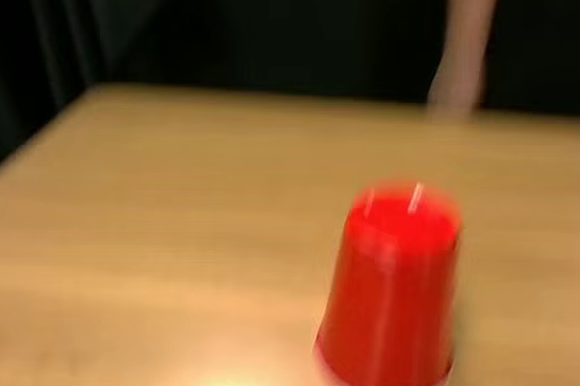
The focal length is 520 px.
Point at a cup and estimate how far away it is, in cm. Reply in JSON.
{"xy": [385, 330], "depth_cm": 29.3}
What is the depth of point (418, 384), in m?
0.32
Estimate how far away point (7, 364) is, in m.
0.34
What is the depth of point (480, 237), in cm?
45.3
